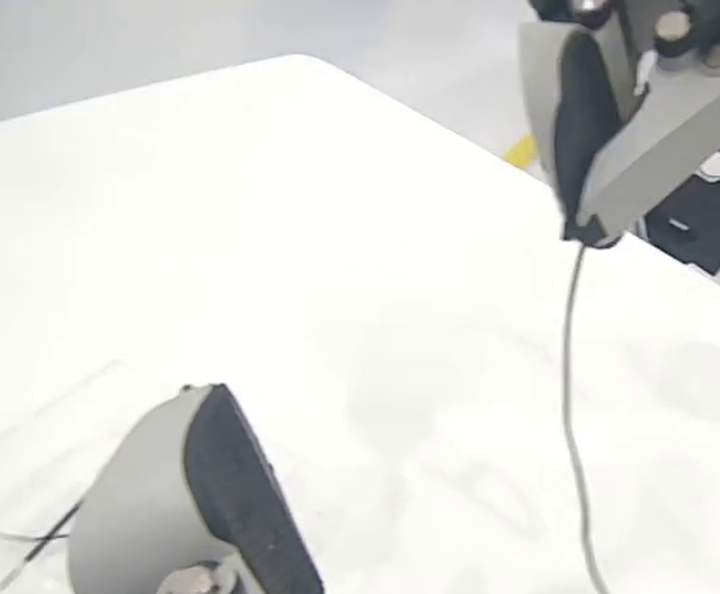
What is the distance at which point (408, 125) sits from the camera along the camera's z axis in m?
0.715

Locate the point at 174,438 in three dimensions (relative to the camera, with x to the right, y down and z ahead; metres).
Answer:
(-0.027, 0.021, 0.101)

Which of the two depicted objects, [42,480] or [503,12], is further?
[503,12]

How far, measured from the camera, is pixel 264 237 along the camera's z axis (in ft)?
1.563

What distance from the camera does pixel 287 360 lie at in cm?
38.6

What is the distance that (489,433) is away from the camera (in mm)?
375

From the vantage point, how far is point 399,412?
1.220 ft

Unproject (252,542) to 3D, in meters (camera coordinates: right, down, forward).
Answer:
(-0.017, 0.037, 0.098)

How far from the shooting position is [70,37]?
2.151 metres

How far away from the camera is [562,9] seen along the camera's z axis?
0.512 feet

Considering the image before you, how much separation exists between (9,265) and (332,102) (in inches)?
15.10

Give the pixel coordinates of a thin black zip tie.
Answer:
[567,395]

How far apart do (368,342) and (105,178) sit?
205 millimetres

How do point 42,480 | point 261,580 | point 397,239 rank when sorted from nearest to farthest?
1. point 261,580
2. point 42,480
3. point 397,239

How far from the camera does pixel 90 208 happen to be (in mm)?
450

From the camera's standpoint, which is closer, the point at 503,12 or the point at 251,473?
the point at 251,473

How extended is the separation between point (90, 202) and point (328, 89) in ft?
1.102

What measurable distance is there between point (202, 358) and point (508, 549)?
196mm
